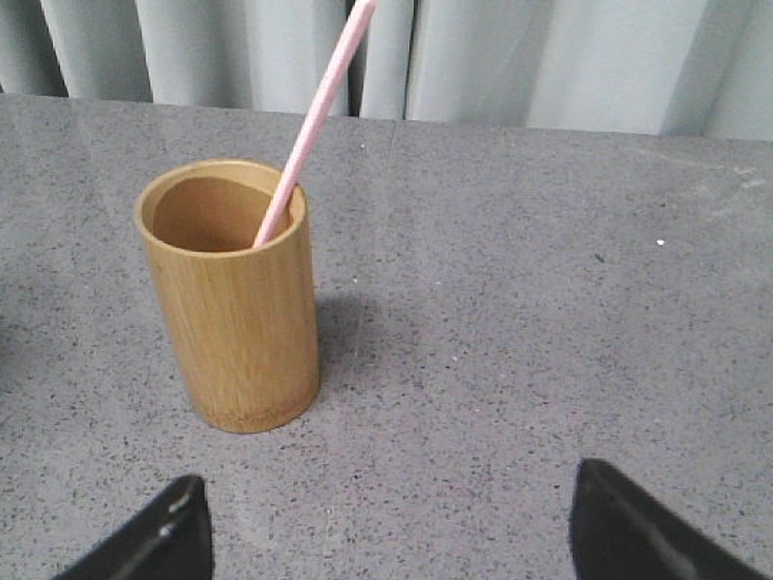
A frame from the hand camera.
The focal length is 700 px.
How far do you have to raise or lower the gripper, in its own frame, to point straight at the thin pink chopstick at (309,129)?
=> up by 4.1 cm
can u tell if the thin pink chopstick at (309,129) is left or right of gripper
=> left
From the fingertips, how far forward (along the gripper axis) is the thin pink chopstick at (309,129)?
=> ~24.4 cm
